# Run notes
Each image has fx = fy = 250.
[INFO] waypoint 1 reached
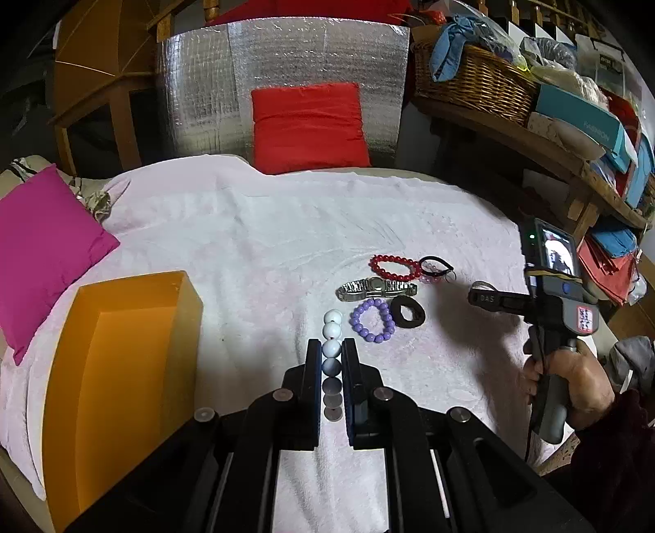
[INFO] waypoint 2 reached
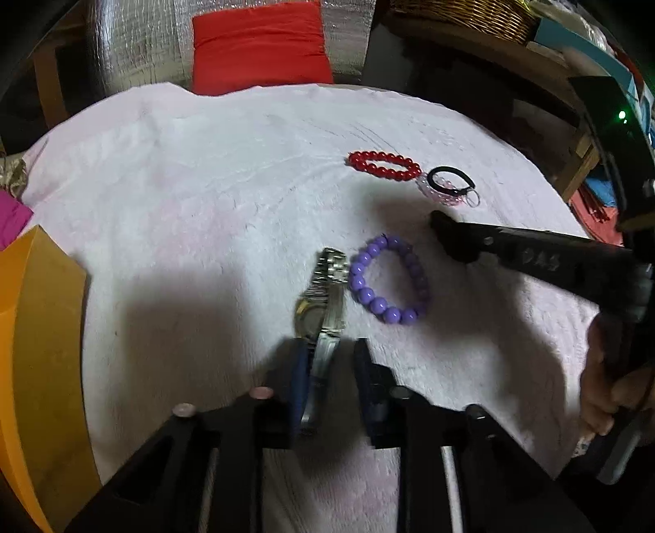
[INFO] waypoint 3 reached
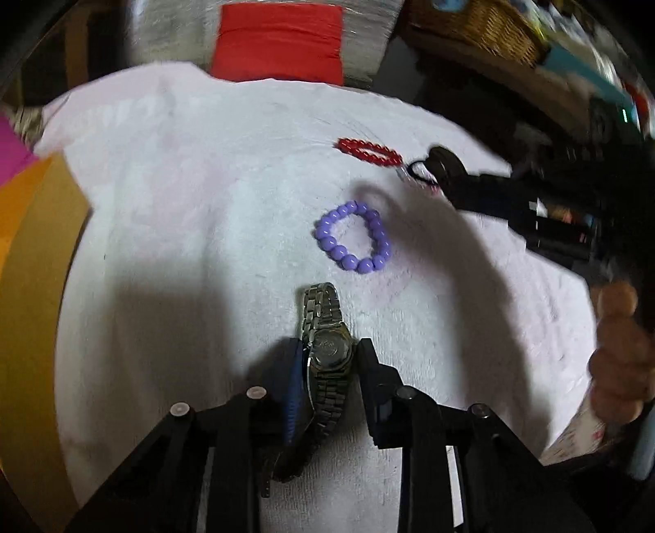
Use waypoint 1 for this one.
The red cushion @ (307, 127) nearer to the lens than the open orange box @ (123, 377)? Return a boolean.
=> false
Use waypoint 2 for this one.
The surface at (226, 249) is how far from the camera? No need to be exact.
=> 15 centimetres.
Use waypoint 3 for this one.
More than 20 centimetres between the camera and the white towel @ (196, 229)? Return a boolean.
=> false
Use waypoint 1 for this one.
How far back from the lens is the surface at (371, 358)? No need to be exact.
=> I'd estimate 25 centimetres.
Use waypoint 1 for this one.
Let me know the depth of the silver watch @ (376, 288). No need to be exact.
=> 32 centimetres.
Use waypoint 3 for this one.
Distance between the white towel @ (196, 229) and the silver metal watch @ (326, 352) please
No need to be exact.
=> The distance is about 11 centimetres.
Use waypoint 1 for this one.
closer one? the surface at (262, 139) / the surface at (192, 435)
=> Pretty sure it's the surface at (192, 435).
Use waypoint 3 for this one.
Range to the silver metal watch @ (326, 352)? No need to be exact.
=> It's about 12 centimetres away.
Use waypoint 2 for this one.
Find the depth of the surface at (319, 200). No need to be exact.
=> Looks like 18 centimetres.
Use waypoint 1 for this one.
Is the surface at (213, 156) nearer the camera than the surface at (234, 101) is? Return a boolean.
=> true
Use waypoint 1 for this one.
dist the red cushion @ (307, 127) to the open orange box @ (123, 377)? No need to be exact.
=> About 84 centimetres.
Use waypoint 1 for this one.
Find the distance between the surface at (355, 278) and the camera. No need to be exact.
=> About 33 centimetres.
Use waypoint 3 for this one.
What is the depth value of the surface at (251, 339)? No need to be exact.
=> Roughly 12 centimetres from the viewpoint.
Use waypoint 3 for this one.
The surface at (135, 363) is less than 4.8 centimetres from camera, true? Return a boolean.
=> false
